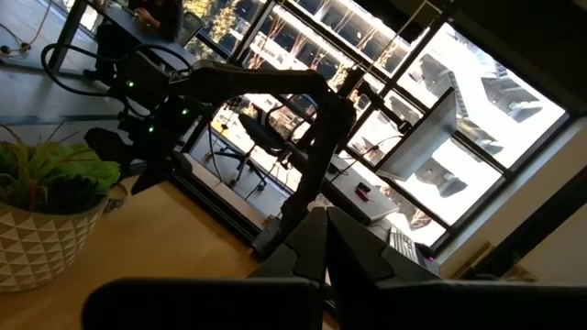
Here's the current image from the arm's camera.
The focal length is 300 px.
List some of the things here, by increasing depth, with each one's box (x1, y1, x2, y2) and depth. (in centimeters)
1. green potted plant: [0, 124, 120, 292], 32.2 cm
2. white geometric plant pot: [0, 198, 106, 292], 32.5 cm
3. white desk: [286, 143, 399, 224], 110.0 cm
4. computer monitor: [375, 88, 458, 181], 115.2 cm
5. black computer mouse: [415, 242, 436, 259], 142.4 cm
6. black office chair: [177, 12, 205, 46], 301.2 cm
7. black office chair: [204, 104, 286, 191], 323.6 cm

